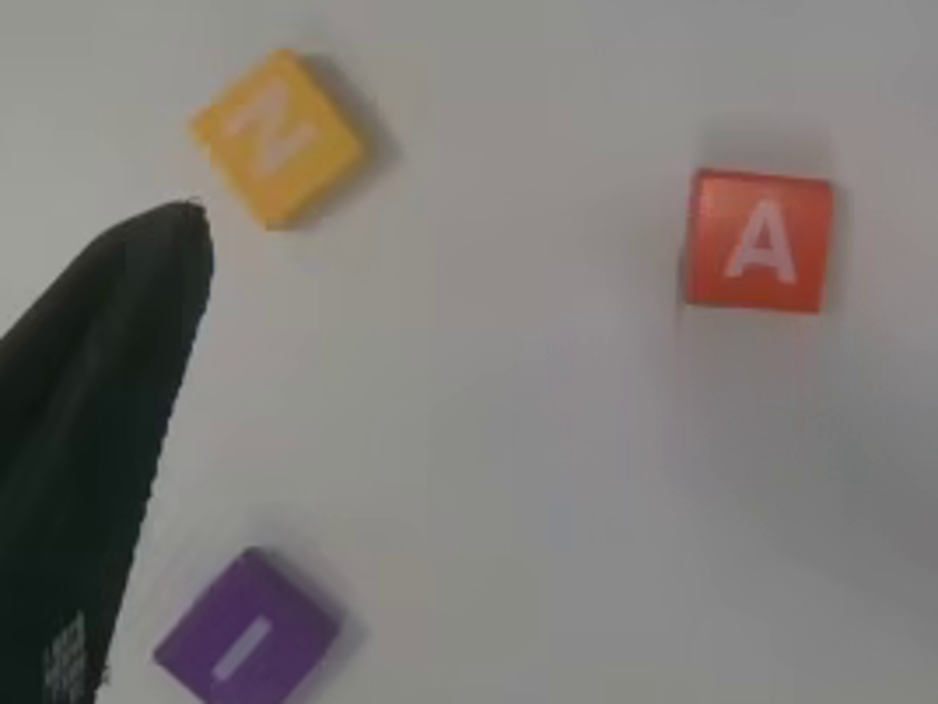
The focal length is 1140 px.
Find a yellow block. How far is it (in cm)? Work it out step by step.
Position in the image: (285, 148)
Edges: (235, 83), (321, 193)
Size in pixels = √((321 - 235)² + (193 - 83)²) = 140 px
Physical size ≈ 3.1 cm
Distance = focal length · physical size / size in pixels = 1140 · 3.1 / 140 = 25.2 cm
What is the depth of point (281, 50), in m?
0.25
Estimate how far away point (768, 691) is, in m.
0.27
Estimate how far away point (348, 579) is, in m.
0.27
